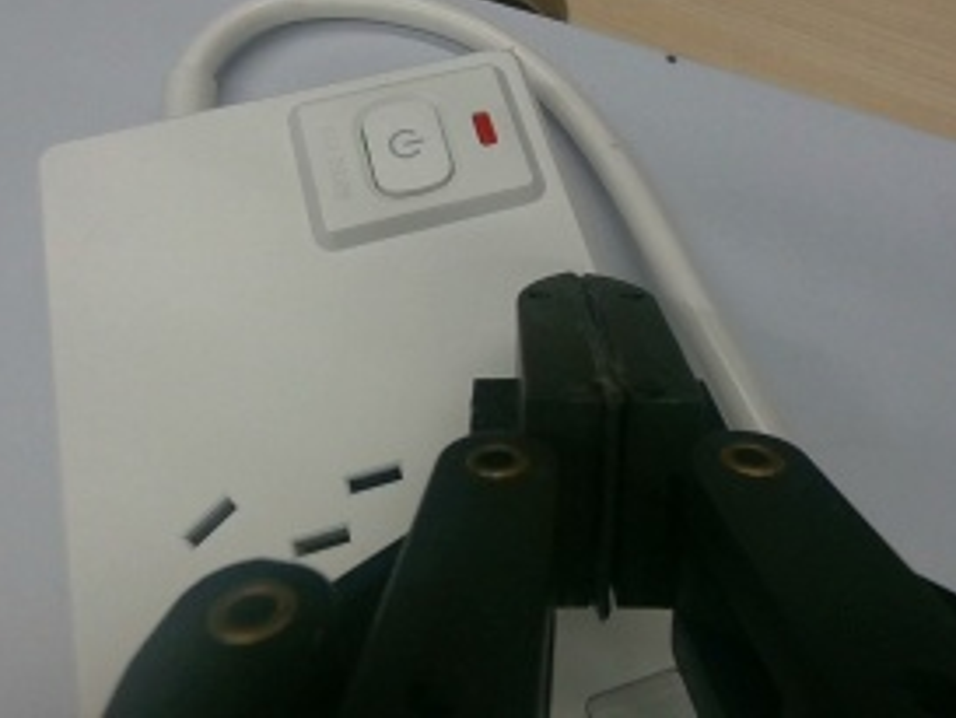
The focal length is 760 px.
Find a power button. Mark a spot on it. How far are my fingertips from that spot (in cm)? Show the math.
Where the fingertips would meet: at (570, 341), depth ≈ 11.2 cm
Power button: at (404, 145), depth ≈ 12.8 cm
Ahead = object depth - fingertip depth = 12.8 - 11.2 = 1.6 cm
Right of the fingertips ≈ -2.6 cm
Down from the fingertips ≈ -3.2 cm
Straight-line distance = √(ahead² + right² + down²) = √(1.6² + (-2.6)² + (-3.2)²) = 4.4 cm
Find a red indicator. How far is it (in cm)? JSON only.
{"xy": [481, 120], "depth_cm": 13.1}
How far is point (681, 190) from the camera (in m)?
0.159
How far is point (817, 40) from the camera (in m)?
0.207
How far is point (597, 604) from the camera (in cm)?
8.0
